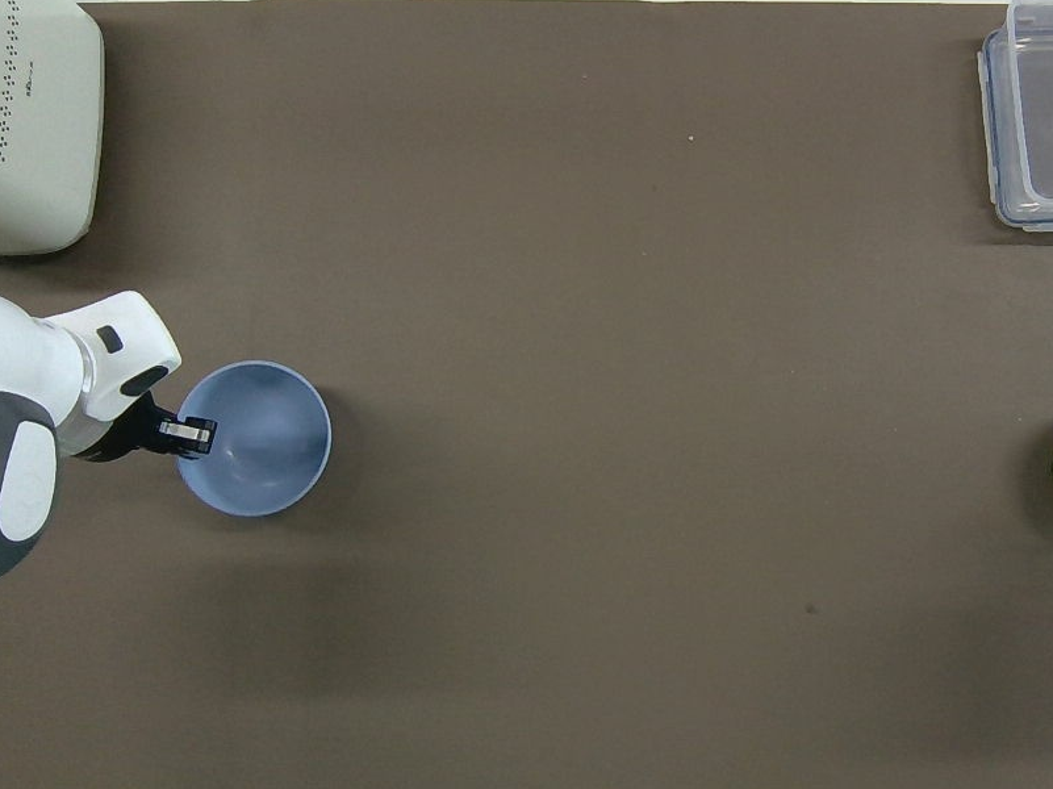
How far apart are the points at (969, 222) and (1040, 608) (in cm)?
37.1
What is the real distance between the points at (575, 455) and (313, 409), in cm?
24.6
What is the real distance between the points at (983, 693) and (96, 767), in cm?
80.8
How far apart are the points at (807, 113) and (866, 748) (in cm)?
60.3
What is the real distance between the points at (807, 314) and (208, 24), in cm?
66.1
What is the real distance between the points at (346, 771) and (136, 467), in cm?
34.4
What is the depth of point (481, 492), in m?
0.847
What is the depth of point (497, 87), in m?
0.891
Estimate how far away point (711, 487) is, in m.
0.850
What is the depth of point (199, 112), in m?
0.886
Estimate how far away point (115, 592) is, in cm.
83.9
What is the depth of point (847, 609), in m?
0.837
